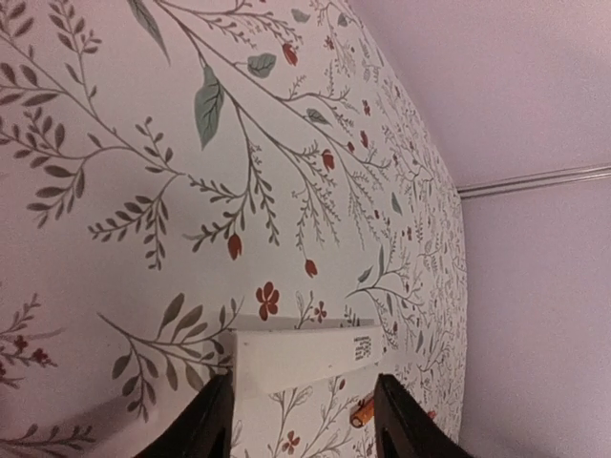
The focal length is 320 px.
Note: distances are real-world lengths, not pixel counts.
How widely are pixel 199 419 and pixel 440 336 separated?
44.8 cm

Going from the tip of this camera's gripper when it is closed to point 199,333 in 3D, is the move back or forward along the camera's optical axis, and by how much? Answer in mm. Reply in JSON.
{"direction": "forward", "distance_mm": 20}

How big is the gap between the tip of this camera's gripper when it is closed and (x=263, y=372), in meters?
0.042

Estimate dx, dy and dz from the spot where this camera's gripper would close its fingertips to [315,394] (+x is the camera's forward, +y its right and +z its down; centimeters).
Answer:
(7.4, 0.7, 4.3)

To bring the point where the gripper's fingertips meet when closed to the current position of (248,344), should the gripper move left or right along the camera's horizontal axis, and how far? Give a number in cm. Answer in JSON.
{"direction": "left", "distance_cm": 2.2}

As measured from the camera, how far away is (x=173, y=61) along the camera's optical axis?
0.115 m

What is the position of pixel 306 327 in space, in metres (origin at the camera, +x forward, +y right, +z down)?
(0.169, 0.002, 0.055)

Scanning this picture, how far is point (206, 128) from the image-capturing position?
0.128 meters

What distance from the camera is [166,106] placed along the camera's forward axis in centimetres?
11.2

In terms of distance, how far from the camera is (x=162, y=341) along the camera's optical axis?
100mm

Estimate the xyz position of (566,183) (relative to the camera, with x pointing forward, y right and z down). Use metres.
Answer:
(0.669, 0.704, -0.108)

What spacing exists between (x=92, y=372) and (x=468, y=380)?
0.855 meters

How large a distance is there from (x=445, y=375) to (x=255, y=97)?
50.1 centimetres

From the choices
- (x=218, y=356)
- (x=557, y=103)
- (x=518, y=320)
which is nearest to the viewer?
(x=218, y=356)

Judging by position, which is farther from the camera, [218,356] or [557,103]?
[557,103]

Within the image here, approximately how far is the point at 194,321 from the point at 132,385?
1.33 inches

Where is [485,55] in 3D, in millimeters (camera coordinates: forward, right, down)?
(380, 266, -245)

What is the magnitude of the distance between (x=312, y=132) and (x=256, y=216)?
79mm

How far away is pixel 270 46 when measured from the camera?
173mm

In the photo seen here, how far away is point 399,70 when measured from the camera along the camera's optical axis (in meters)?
0.428

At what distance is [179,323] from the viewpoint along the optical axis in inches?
4.20

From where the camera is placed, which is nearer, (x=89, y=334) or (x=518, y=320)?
(x=89, y=334)

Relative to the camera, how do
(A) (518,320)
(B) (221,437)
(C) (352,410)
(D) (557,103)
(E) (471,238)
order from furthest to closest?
(E) (471,238)
(A) (518,320)
(D) (557,103)
(C) (352,410)
(B) (221,437)

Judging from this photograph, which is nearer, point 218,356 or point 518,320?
point 218,356

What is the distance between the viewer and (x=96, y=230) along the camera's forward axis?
0.283ft

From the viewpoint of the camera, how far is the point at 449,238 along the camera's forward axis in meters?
0.558

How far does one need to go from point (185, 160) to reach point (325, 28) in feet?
0.646
